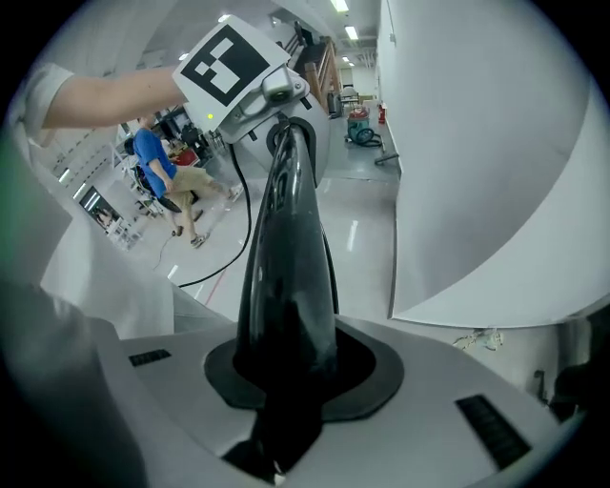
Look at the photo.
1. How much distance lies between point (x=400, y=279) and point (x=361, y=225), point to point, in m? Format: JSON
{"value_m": 0.63}
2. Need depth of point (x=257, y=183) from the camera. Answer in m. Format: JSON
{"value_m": 1.67}
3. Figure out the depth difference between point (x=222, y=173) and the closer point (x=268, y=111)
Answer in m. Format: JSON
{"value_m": 1.97}
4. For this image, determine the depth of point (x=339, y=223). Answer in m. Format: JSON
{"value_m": 1.32}
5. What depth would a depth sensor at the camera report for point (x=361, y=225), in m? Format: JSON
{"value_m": 1.26}
